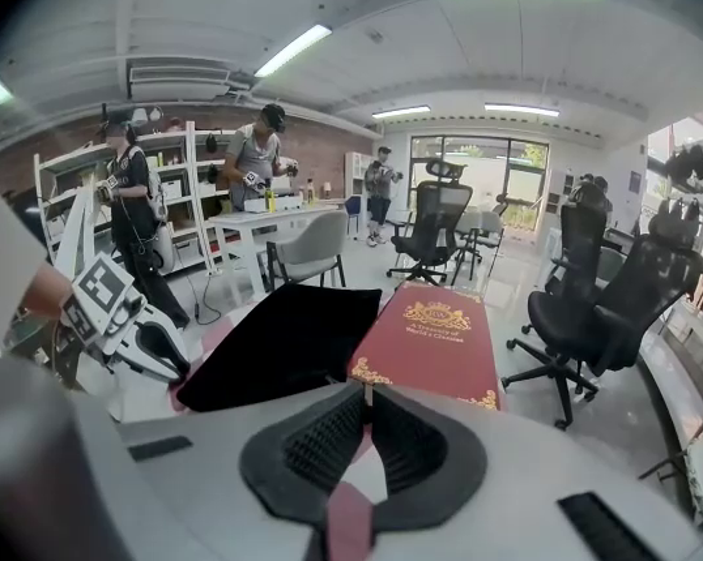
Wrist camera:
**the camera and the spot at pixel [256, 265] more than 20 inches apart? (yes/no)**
Yes.

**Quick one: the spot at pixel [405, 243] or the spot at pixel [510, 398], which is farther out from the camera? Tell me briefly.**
It's the spot at pixel [405, 243].

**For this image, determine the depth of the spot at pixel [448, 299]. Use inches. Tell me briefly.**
Close to 13.3 inches.

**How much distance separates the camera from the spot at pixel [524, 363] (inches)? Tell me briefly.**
36.2 inches from the camera.

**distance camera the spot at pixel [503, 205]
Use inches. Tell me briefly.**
Its depth is about 89.2 inches.

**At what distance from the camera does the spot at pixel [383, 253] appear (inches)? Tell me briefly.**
It's about 114.6 inches away.

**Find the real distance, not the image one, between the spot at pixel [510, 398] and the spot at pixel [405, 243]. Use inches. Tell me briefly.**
Somewhere around 55.2 inches.

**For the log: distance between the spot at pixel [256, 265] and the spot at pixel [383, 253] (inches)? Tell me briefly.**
Just about 82.3 inches.

